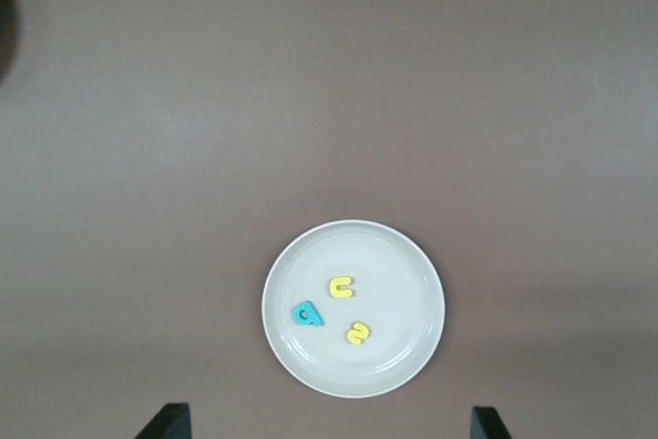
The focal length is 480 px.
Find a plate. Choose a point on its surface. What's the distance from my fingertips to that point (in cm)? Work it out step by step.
Where the fingertips would meet: at (335, 417), depth ≈ 16.4 cm
Plate: at (354, 303), depth ≈ 53.7 cm
Forward = object depth - fingertip depth = 53.7 - 16.4 = 37.3 cm
Right of the fingertips ≈ -0.3 cm
Down from the fingertips ≈ 0.8 cm
Total distance = sqrt(forward^2 + right^2 + down^2) = sqrt(37.3^2 + (-0.3)^2 + 0.8^2) = 37.3 cm
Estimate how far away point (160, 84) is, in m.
0.522
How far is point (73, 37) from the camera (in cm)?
52.0
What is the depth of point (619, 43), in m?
0.497
